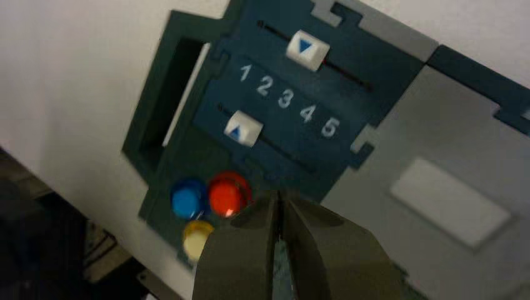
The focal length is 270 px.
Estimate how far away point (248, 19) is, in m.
0.153
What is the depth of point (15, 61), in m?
0.390
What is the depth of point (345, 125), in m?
0.145
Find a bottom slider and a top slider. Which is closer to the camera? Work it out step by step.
Bottom slider: at (244, 128), depth ≈ 15.2 cm
Top slider: at (308, 50), depth ≈ 12.9 cm
Depths: 12.9 < 15.2
Closer to the camera: top slider
